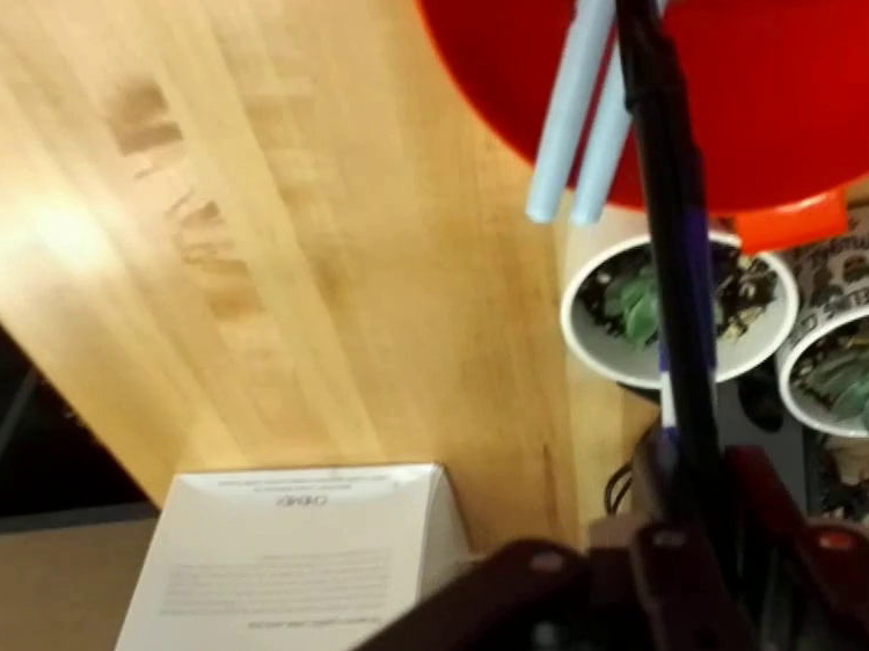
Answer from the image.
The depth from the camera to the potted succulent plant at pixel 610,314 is 32.2 centimeters.
